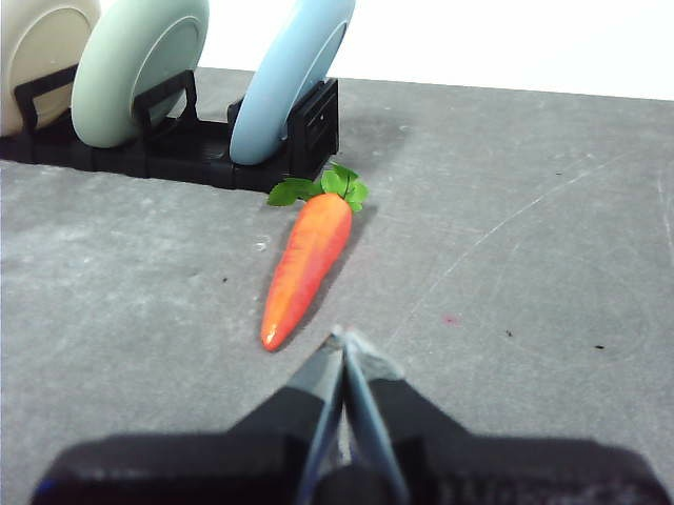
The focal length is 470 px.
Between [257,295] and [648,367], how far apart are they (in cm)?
24.4

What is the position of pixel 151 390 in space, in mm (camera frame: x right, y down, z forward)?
(-106, 76, 260)

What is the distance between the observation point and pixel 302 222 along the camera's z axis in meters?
0.342

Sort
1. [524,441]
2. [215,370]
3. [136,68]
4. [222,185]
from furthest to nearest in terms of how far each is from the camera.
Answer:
[222,185] → [136,68] → [215,370] → [524,441]

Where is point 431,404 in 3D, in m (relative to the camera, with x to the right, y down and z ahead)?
(0.016, 0.029, 0.091)

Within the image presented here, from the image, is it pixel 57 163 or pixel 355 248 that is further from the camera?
pixel 57 163

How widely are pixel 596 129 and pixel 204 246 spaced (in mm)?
482

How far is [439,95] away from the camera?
0.683 metres

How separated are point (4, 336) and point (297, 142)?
0.251 m

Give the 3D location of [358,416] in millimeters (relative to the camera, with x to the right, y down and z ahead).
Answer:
(3, 35, 100)

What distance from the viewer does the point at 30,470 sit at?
22.1 centimetres

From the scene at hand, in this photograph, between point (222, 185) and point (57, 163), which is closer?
point (222, 185)

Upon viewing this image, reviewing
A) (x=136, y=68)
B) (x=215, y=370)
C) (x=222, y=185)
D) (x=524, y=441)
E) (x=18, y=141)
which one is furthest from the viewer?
(x=18, y=141)

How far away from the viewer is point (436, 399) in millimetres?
257

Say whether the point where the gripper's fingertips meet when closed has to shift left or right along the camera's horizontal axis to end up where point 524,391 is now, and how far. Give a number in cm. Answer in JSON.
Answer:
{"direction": "right", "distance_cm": 9.8}

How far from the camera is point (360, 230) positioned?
39.4cm

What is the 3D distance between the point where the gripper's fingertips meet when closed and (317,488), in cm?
4.9

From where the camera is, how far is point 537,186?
457 millimetres

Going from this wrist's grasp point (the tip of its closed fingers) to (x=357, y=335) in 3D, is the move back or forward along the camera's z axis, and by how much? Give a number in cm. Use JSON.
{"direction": "forward", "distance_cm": 16.2}

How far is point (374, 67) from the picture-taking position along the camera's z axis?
736mm

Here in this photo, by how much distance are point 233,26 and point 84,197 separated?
17.38 inches

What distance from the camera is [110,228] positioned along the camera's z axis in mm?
391

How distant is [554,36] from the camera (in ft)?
2.163

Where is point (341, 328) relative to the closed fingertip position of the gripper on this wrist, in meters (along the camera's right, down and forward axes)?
(-0.002, 0.023, 0.166)

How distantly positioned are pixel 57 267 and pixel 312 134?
0.233m

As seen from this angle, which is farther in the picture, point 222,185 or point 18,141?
point 18,141

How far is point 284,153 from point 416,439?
403 mm
